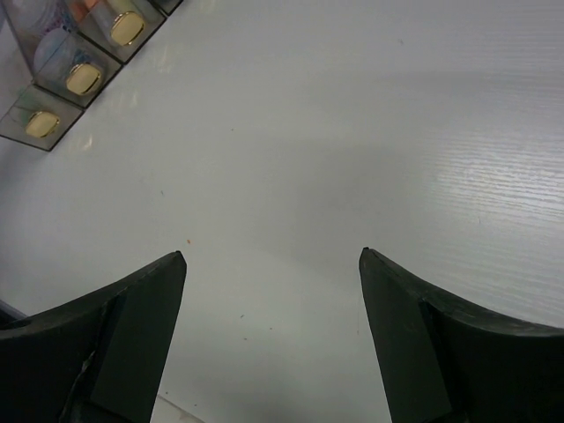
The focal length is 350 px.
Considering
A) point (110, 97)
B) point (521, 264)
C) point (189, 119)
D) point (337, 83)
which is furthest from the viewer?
point (110, 97)

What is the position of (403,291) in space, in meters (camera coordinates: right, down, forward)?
(0.033, 0.021, 0.097)

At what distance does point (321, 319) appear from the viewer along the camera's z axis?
0.27m

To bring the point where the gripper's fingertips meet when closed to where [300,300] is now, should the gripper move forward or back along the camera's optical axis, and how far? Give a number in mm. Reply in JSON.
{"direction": "forward", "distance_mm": 130}

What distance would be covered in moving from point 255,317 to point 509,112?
9.76 inches

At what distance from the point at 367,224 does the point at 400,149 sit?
0.209 ft

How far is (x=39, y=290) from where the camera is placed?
16.02 inches

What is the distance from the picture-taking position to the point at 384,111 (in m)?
0.28

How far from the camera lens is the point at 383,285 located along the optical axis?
0.375 ft

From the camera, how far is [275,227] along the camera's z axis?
301 millimetres

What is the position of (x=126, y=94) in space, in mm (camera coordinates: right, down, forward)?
(-188, -143, 414)

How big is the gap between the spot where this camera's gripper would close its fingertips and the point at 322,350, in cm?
14.7

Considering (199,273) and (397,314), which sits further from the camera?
(199,273)

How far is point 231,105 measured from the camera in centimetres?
34.7

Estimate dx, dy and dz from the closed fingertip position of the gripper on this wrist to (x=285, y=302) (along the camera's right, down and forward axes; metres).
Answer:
(0.007, 0.053, 0.134)

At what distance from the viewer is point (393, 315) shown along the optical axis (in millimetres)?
104

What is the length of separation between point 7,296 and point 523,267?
545mm

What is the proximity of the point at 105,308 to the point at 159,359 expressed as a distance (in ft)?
0.14

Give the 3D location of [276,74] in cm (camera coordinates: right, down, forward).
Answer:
(-0.7, -13.4, 33.3)

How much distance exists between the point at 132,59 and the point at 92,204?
0.18 metres

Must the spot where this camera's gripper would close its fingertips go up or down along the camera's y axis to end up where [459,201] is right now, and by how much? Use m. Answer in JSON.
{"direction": "up", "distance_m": 0.028}

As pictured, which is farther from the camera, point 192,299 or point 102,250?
point 102,250

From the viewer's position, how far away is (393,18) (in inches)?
11.62

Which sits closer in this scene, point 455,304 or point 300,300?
point 455,304

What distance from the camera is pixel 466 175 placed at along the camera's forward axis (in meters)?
0.25

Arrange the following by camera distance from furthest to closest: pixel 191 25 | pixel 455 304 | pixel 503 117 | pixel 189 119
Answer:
pixel 191 25 > pixel 189 119 > pixel 503 117 > pixel 455 304

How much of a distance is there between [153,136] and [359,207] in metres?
0.24
